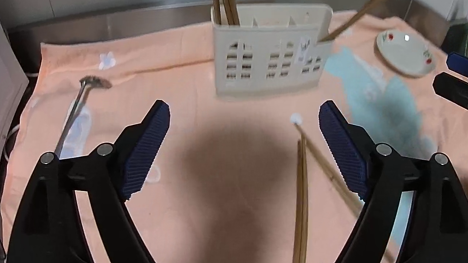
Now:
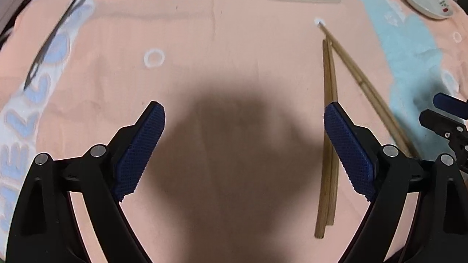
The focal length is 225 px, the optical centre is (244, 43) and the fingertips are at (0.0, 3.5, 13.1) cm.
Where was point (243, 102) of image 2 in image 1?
[227, 203]
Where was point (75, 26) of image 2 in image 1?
[79, 142]
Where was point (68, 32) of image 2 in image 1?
[73, 147]
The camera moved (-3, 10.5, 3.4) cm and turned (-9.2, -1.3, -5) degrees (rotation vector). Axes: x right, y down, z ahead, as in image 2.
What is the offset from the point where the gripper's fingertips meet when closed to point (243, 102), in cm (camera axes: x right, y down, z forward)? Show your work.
In image 1: (227, 203)
Lens distortion: too large to triangulate
Depth by eye ≈ 21.1 cm
Right of the camera ≈ -0.1 cm
Down from the camera ≈ 5.7 cm
Offset = (right, down, depth) − fingertips = (-0.1, 5.7, 21.1) − (0.0, 3.5, 13.1) = (-0.1, 2.2, 8.0) cm
Between the fingers? no
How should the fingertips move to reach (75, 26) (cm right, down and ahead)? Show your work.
In image 1: (79, 142)
Lens distortion: too large to triangulate
Depth by eye ≈ 23.1 cm
Right of the camera ≈ -21.9 cm
Down from the camera ≈ -2.2 cm
Offset = (right, down, depth) − fingertips = (-21.9, -2.2, 23.1) − (0.0, 3.5, 13.1) = (-21.9, -5.7, 10.0) cm
Between the fingers? no
